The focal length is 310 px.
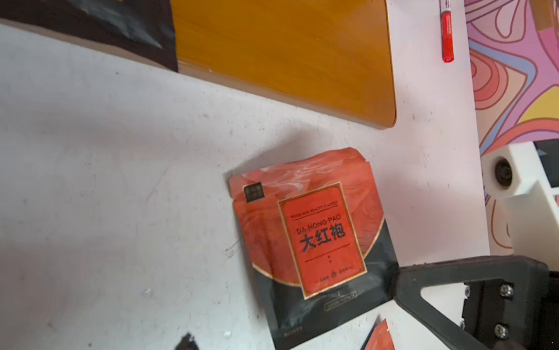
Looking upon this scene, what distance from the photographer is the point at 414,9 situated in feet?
1.256

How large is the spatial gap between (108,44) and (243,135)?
69mm

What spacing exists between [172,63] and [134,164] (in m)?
0.041

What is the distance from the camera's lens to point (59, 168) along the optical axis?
12.6cm

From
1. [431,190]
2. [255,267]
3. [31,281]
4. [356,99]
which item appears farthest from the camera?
[431,190]

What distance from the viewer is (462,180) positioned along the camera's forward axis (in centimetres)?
44.4

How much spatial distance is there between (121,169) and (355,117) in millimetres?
165

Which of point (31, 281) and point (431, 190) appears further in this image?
point (431, 190)

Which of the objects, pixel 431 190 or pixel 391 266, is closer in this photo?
pixel 391 266

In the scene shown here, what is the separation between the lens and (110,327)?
5.05 inches

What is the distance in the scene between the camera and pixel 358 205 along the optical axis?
17.4 centimetres

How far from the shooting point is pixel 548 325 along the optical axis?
14.7 centimetres

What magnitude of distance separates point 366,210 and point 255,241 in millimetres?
63

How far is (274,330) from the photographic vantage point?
0.166 m

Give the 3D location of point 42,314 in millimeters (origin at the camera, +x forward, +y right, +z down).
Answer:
(118, -73, 42)

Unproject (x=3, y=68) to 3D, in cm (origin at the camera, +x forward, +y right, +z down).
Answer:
(12.1, -8.4, -3.1)

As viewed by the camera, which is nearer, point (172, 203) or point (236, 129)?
point (172, 203)

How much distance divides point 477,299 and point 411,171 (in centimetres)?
15.9

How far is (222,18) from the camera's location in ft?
0.548

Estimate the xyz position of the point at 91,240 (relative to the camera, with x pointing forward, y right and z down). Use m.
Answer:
(0.129, -0.065, 0.022)

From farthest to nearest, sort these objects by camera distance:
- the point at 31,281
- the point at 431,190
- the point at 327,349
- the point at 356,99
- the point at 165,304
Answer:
the point at 431,190, the point at 356,99, the point at 327,349, the point at 165,304, the point at 31,281

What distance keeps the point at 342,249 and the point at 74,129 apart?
0.404ft

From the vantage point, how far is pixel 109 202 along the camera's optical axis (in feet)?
0.440
